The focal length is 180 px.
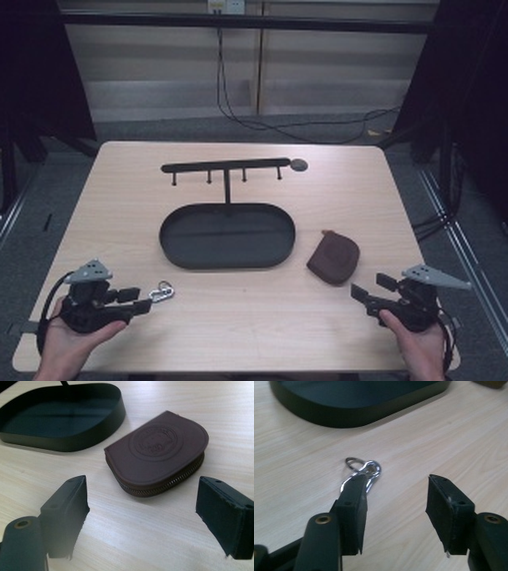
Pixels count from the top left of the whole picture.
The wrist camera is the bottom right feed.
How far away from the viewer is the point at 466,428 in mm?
264

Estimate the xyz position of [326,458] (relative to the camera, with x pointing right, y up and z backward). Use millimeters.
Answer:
(-54, 17, -179)

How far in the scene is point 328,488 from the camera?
0.166 metres

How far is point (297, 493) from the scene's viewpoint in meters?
0.156

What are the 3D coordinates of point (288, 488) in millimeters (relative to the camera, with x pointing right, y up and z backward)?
(-80, -11, -156)

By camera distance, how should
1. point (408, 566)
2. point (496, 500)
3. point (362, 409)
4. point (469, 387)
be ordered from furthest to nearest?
1. point (469, 387)
2. point (496, 500)
3. point (362, 409)
4. point (408, 566)

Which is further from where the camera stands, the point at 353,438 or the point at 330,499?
the point at 353,438

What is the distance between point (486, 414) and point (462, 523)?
29.2 centimetres

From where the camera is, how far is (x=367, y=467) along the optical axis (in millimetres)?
187

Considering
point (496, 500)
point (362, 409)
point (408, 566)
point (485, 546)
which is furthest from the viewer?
point (496, 500)

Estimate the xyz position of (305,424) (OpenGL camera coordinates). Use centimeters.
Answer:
(-8.0, 5.4, -19.2)

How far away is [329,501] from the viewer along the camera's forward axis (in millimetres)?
160

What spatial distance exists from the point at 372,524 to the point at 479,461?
0.169 m

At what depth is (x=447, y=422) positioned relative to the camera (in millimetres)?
259

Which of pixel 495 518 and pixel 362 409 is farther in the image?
pixel 362 409

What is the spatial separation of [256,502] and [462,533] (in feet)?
0.494

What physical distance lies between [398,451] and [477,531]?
0.150 m

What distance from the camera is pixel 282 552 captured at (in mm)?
66

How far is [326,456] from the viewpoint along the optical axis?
0.593 ft

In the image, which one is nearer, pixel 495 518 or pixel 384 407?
pixel 495 518

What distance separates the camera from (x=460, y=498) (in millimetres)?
77

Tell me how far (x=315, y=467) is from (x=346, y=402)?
100 millimetres

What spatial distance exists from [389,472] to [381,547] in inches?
2.98
